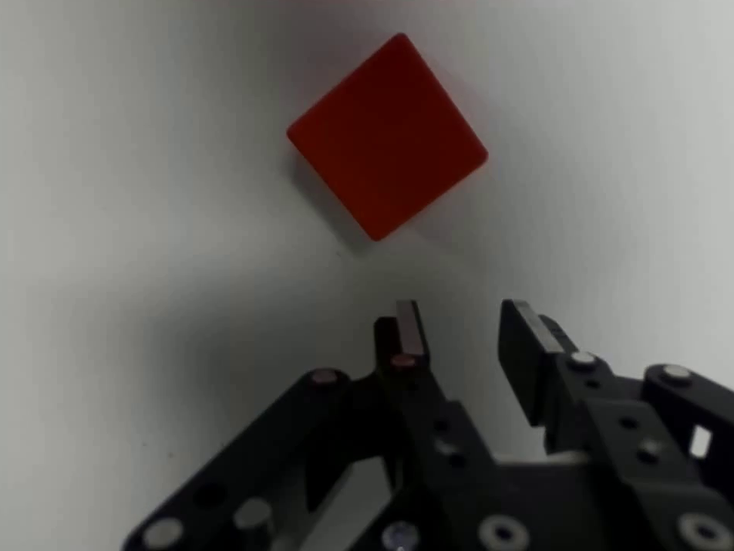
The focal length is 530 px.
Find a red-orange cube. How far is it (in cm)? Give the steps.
Position in the image: (388, 138)
Edge pixels: (328, 188), (447, 92)
Size in the image = √((447 - 328)² + (188 - 92)²) = 153 px
Physical size ≈ 5.0 cm
Distance = focal length × physical size / size in the image = 530 × 5.0 / 153 = 17.3 cm
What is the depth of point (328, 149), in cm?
17.8
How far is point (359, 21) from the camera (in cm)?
20.5
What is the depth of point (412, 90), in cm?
16.7
